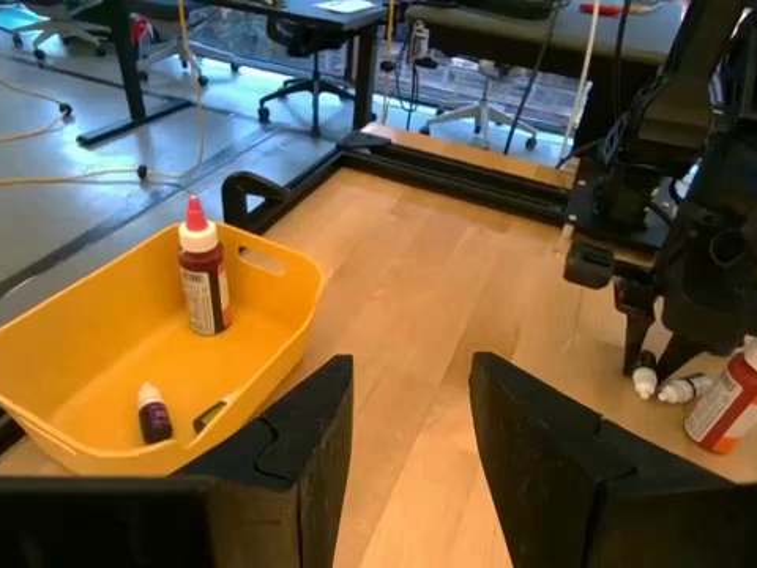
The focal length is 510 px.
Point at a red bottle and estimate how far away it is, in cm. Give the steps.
Location: (202, 254)
Edge pixels: (179, 268), (223, 262)
Size in the image = sqrt((223 - 179)**2 + (268 - 262)**2) = 44 px
True size ~ 3.3 cm
Depth = focal length * true size / size in the image = 510 * 3.3 / 44 = 38.2 cm
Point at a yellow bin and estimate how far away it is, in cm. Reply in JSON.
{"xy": [104, 340], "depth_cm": 37.9}
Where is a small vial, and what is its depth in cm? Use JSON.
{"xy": [678, 388], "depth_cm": 41.1}
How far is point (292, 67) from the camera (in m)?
3.513
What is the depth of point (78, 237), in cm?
198.5
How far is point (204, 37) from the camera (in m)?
3.563
